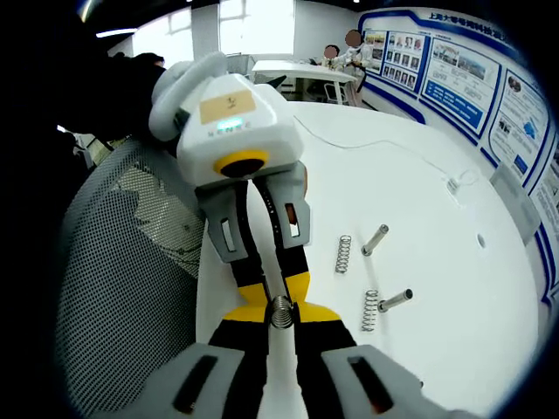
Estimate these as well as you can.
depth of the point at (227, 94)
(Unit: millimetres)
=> About 72mm.
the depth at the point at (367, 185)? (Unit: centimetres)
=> About 32.6cm.
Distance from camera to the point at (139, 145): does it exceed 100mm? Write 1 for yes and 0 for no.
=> 1
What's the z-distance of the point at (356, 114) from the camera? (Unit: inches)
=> About 23.2in.
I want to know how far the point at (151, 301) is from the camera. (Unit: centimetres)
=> About 16.7cm.
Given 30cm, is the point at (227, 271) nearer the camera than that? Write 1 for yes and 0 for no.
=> 1
